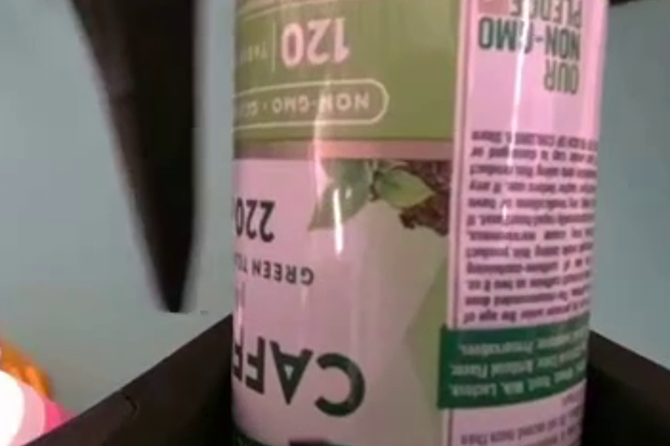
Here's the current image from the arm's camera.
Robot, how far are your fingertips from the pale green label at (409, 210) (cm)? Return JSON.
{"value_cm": 4.7}
